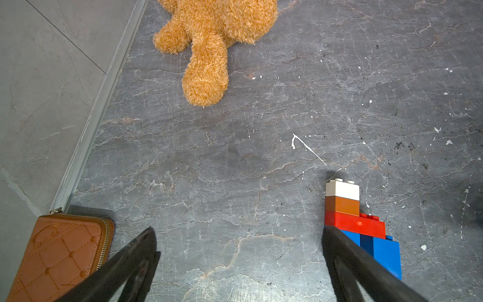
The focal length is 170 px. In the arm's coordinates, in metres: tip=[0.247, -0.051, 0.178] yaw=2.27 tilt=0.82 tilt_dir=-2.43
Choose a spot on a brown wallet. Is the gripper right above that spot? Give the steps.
Brown wallet: at (69, 242)
Spot straight below the gripper: (243, 222)
Offset right in the image ≈ -0.231 m
Offset up in the image ≈ -0.021 m
Image right, in the arm's axes = (cos(yaw), sin(yaw)) = (cos(2.27), sin(2.27)) = (-0.644, 0.765)
Image up, in the arm's axes = (-sin(yaw), cos(yaw)) = (-0.765, -0.644)
Move = offset right · image right + offset up · image up = -0.231 · (-0.644, 0.765) + (-0.021) · (-0.765, -0.644) = (0.165, -0.163) m
New position = tip + move = (0.247, -0.051) + (0.165, -0.163) = (0.412, -0.214) m
Length of the move = √(0.165² + (-0.163)²) = 0.232 m
Lined up (within 0.02 m)? 0.232 ≥ 0.02, so no
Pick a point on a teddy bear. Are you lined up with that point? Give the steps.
Teddy bear: at (207, 23)
Spot straight below the gripper: (243, 222)
Offset right in the image ≈ -0.055 m
Offset up in the image ≈ 0.287 m
Image right, in the arm's axes = (cos(yaw), sin(yaw)) = (cos(2.27), sin(2.27)) = (-0.644, 0.765)
Image up, in the arm's axes = (-sin(yaw), cos(yaw)) = (-0.765, -0.644)
Move = offset right · image right + offset up · image up = -0.055 · (-0.644, 0.765) + 0.287 · (-0.765, -0.644) = (-0.184, -0.227) m
New position = tip + move = (0.247, -0.051) + (-0.184, -0.227) = (0.063, -0.278) m
Length of the move = √((-0.184)² + (-0.227)²) = 0.292 m
Lined up (within 0.02 m)? 0.292 ≥ 0.02, so no
